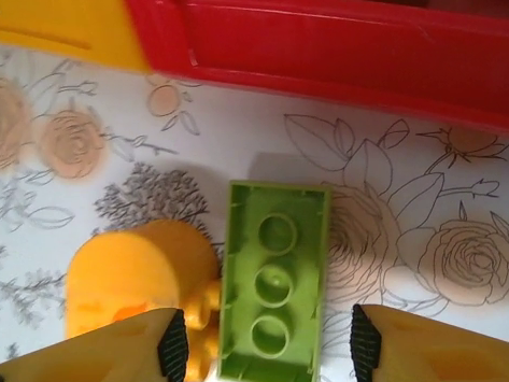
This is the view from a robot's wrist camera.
**From the camera's view, does putting your hand on the left side of the orange rounded brick near column 137, row 279 and pushing move the orange rounded brick near column 137, row 279 toward the upturned green brick near column 274, row 285?**
yes

**If a cover slid in from the right edge of the image, would the upturned green brick near column 274, row 285 be hidden after or before the orange rounded brick near column 137, row 279?**
before

